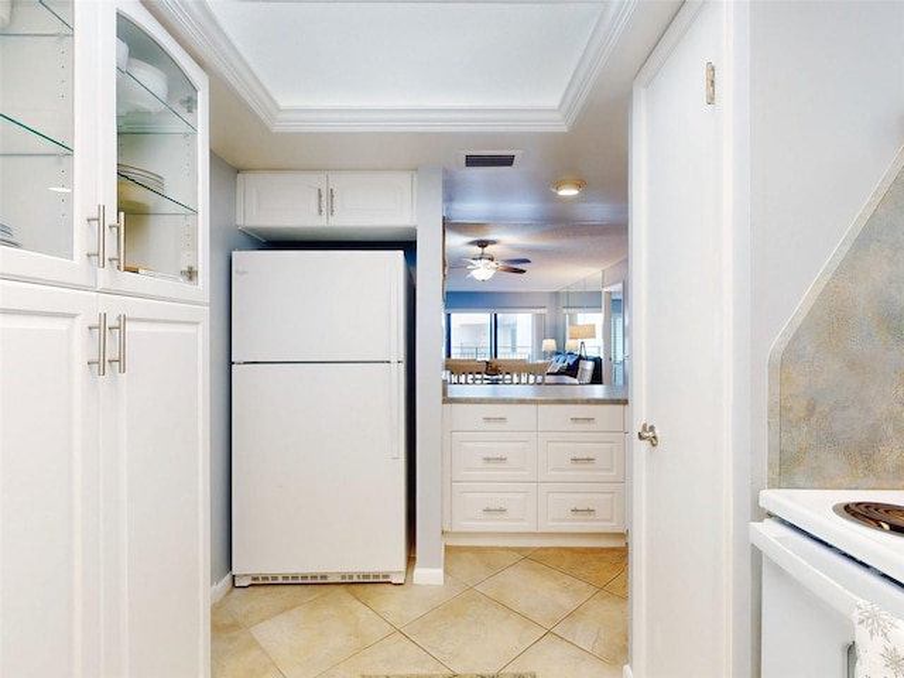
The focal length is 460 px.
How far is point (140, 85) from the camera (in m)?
1.266
